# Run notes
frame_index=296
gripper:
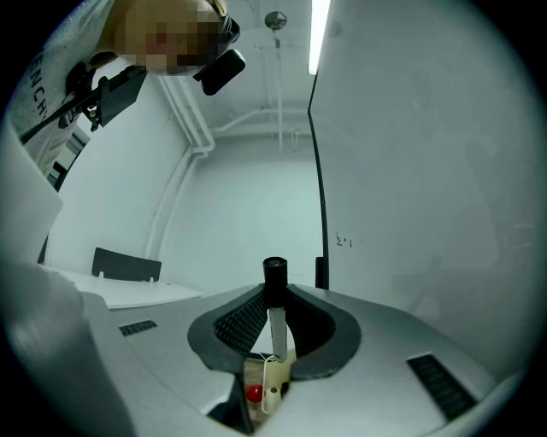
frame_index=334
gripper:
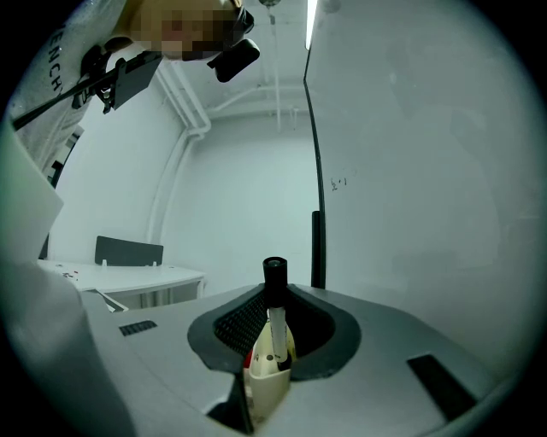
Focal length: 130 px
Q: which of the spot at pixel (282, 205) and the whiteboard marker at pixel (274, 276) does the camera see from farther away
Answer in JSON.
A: {"estimate": "spot at pixel (282, 205)"}
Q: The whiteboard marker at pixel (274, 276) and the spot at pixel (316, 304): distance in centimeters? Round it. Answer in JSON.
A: {"estimate_cm": 4}
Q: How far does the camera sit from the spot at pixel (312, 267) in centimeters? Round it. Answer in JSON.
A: {"estimate_cm": 23}
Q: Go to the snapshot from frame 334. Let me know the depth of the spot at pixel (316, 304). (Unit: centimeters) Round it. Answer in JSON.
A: {"estimate_cm": 7}
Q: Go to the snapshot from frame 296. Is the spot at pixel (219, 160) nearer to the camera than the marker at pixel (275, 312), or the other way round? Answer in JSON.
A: {"estimate": "marker at pixel (275, 312)"}
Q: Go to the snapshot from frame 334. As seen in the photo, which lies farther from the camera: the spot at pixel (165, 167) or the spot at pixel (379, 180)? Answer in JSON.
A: {"estimate": "spot at pixel (165, 167)"}
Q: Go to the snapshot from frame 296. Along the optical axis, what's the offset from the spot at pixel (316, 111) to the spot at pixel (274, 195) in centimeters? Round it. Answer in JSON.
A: {"estimate_cm": 146}
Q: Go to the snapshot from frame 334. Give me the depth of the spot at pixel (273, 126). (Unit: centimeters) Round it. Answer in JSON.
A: {"estimate_cm": 196}
